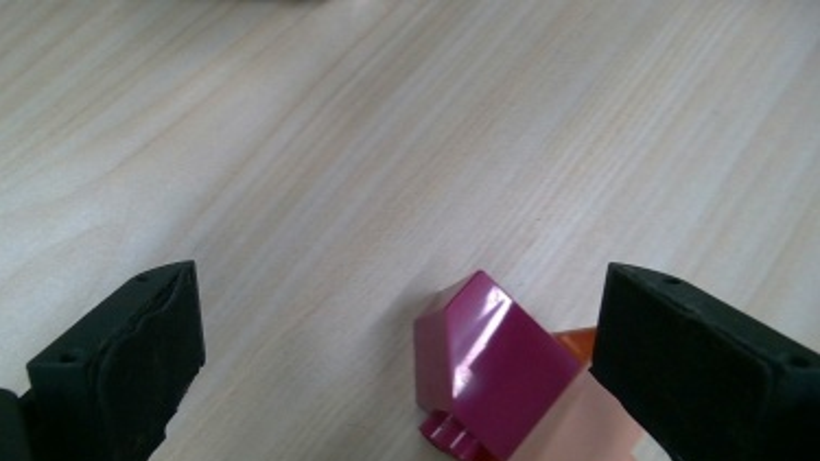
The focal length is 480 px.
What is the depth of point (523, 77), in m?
0.158
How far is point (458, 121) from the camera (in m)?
0.152
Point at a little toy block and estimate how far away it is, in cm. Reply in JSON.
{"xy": [517, 405], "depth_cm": 10.2}
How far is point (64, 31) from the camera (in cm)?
14.6
